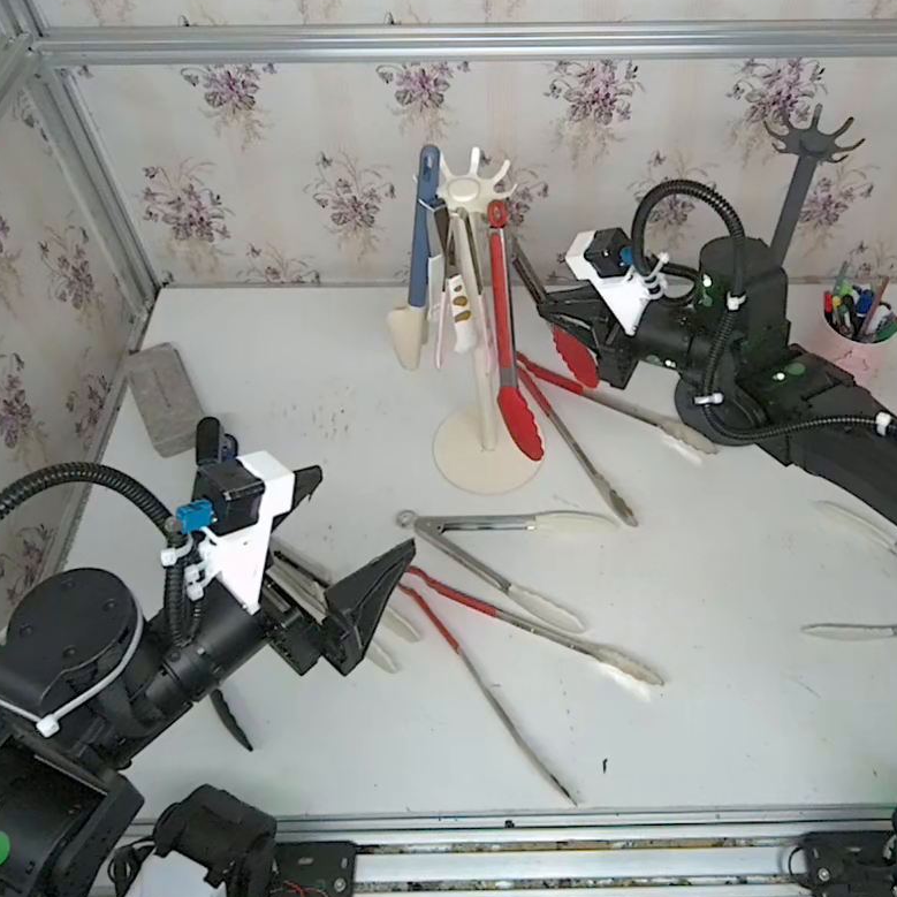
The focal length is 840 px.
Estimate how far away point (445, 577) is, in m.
0.941
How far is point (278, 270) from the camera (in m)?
1.250
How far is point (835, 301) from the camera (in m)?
1.044
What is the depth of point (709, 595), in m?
0.920
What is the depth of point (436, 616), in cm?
90.6
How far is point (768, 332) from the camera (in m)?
0.659
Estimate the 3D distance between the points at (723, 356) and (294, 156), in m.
0.706
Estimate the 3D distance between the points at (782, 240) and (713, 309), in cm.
27.2
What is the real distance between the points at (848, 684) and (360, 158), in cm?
86.0
